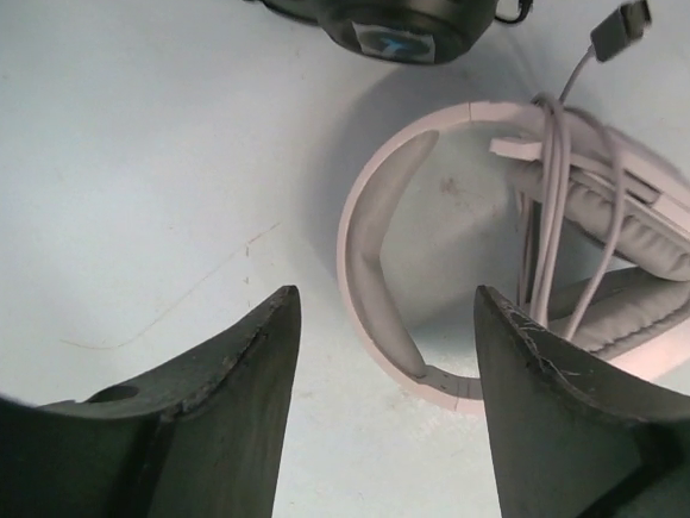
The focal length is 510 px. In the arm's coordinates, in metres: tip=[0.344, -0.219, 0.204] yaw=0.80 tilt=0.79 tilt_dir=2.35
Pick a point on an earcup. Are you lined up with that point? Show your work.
Earcup: at (643, 304)
Spot straight below the gripper: (384, 238)
Error right in the picture ≈ 0.128 m
Error up in the picture ≈ -0.027 m
Picture right, in the arm's axes = (cos(yaw), sin(yaw)) = (cos(0.80), sin(0.80)) = (0.697, 0.717)
Picture up, in the arm's axes = (-sin(yaw), cos(yaw)) = (-0.717, 0.697)
Move = error right · picture right + error up · picture up = 0.128 · (0.697, 0.717) + (-0.027) · (-0.717, 0.697) = (0.109, 0.073) m
Goal = tip + move = (0.344, -0.219) + (0.109, 0.073) = (0.453, -0.146) m
Distance to move = √(0.109² + 0.073²) = 0.131 m
Lined up (within 0.02 m)? 0.131 ≥ 0.02, so no
